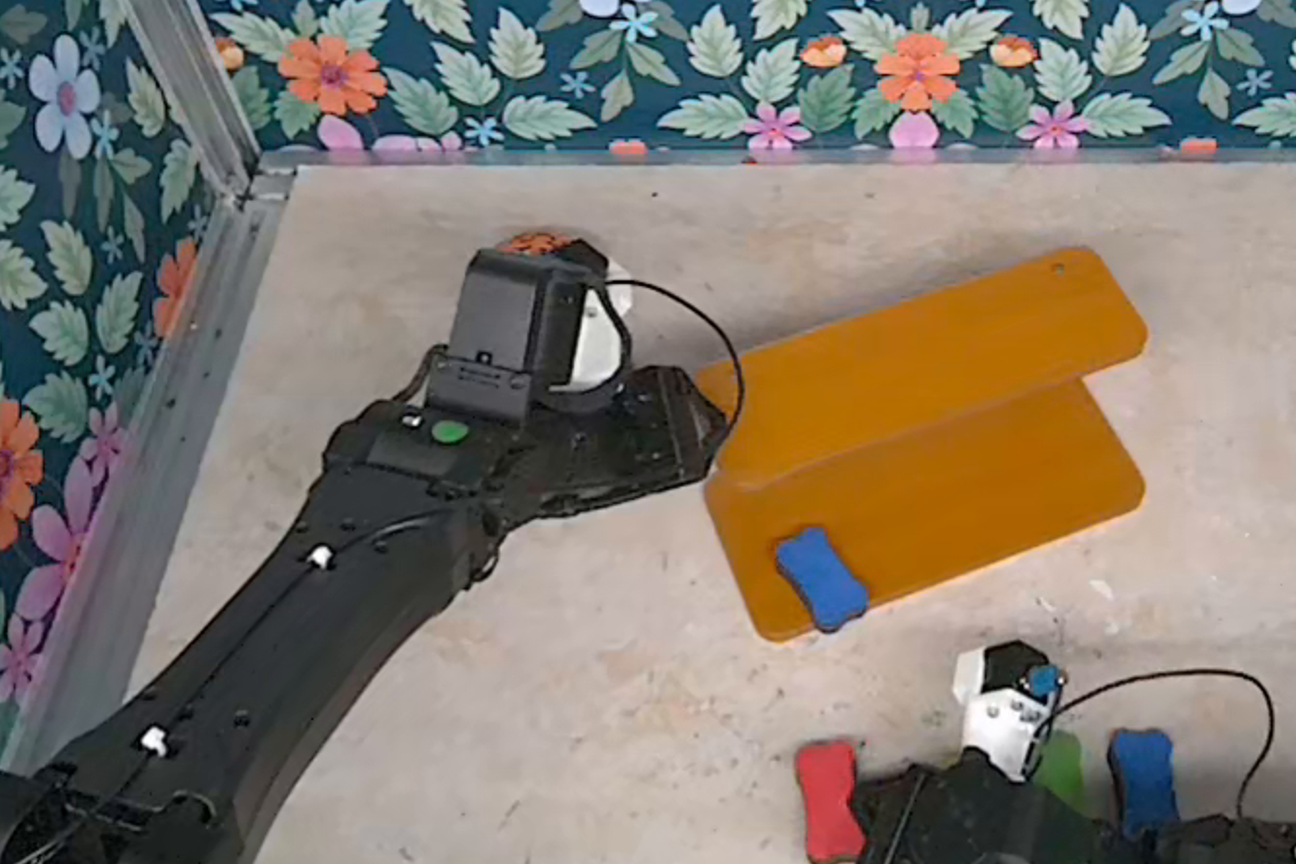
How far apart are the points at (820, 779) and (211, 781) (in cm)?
47.7
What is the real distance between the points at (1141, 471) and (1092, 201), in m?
0.272
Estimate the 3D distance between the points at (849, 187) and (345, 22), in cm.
43.5
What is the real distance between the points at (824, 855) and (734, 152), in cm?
62.0
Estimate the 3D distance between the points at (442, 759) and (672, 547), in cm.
20.0
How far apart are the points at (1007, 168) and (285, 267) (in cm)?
61.3
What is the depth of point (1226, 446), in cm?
105.7
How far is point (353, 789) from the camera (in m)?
0.893
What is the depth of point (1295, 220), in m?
1.194
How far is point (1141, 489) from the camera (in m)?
1.018
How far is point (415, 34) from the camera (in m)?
1.172
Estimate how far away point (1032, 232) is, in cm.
118.9
